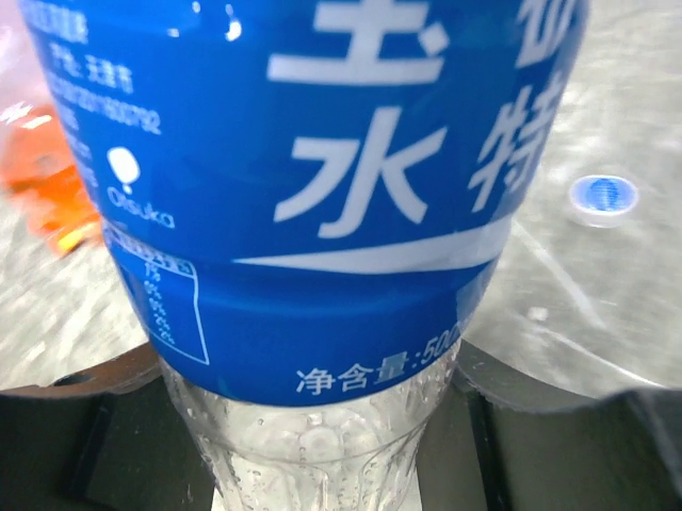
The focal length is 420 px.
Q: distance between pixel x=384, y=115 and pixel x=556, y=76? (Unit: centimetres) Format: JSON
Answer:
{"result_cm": 2.4}
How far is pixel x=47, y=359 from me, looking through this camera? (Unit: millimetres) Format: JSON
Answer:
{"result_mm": 349}
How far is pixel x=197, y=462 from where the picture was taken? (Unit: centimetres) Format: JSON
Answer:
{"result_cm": 9.8}
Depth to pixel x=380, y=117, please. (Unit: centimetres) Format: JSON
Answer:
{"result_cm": 4.1}
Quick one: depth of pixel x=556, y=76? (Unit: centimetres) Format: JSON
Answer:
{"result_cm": 4.9}
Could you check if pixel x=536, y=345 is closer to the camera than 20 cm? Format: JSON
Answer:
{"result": false}
